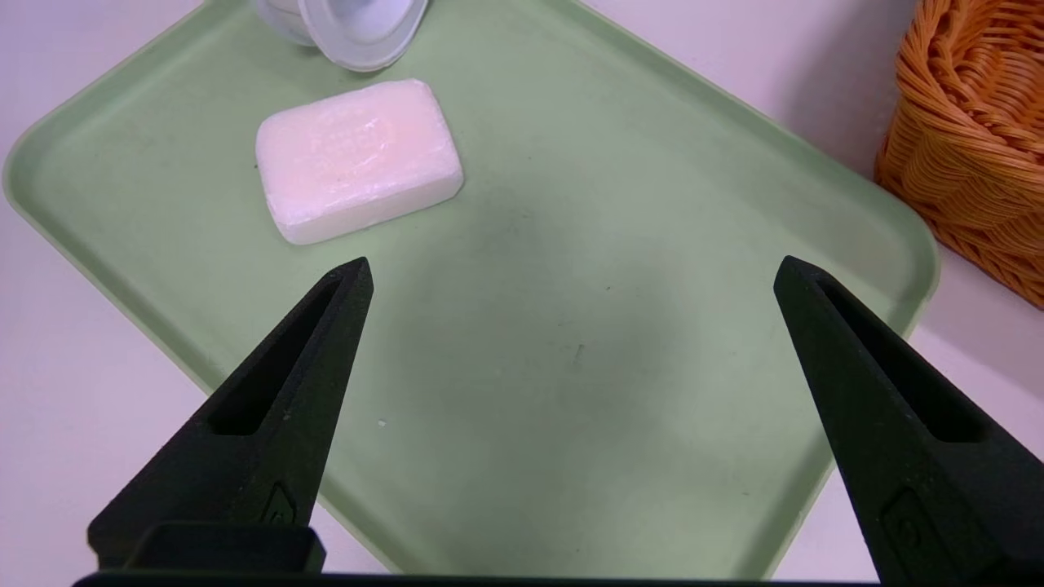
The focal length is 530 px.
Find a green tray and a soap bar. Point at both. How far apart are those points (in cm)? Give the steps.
Green tray: pixel (581, 433), depth ≈ 22.3 cm
Soap bar: pixel (356, 152), depth ≈ 23.4 cm
Gap in the image plane ≈ 15.7 cm
Depth gap = 23.4 - 22.3 = 1.1 cm
Distance = sqrt(gap in the image plane^2 + depth gap^2) = sqrt(15.7^2 + 1.1^2) = 15.7 cm
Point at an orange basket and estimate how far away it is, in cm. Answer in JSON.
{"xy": [962, 149], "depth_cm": 18.4}
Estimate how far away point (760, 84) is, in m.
0.29
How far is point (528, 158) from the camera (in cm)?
26.9
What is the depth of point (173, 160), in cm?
26.3
